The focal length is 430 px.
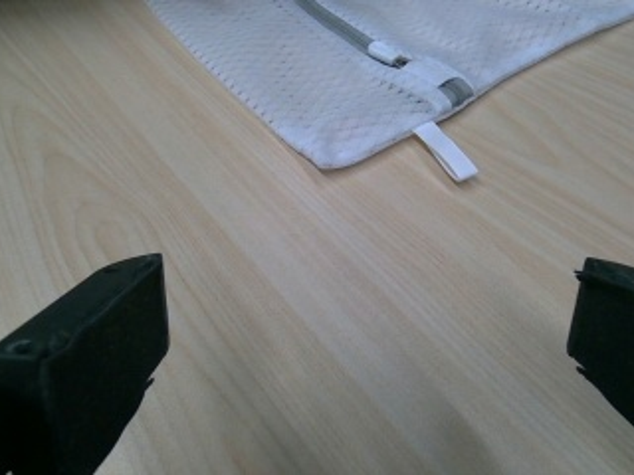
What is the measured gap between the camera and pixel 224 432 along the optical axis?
12.0cm

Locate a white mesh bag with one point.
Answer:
(351, 90)

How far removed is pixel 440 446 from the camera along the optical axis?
0.117 m

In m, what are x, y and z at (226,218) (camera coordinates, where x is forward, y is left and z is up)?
(0.166, 0.034, 0.007)

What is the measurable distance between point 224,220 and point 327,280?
0.047 meters

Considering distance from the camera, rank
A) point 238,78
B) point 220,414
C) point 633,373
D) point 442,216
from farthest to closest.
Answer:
point 238,78, point 442,216, point 220,414, point 633,373

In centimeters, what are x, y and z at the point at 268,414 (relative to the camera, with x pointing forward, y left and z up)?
(12.3, 1.4, -5.1)

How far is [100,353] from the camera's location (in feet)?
0.215

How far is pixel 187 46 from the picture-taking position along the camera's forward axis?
0.781 feet

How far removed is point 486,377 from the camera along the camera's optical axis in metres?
0.128

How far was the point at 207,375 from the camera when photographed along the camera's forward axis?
0.427 ft

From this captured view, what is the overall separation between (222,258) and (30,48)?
0.617ft

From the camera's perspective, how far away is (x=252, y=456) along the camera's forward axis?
4.59 inches

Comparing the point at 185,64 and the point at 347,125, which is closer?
the point at 347,125

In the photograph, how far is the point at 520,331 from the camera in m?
0.137

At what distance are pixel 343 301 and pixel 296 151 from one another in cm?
7.5

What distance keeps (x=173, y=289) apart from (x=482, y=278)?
0.107 metres

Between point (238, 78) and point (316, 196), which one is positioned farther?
point (238, 78)
